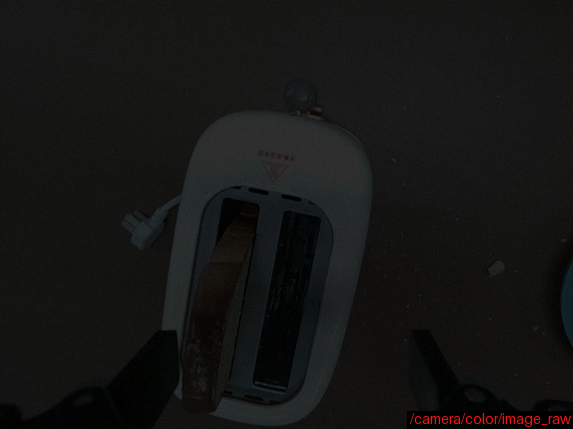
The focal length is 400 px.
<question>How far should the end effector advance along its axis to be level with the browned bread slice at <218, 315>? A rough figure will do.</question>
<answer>43 mm</answer>
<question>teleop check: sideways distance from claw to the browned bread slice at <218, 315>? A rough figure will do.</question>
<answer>Left 43 mm</answer>
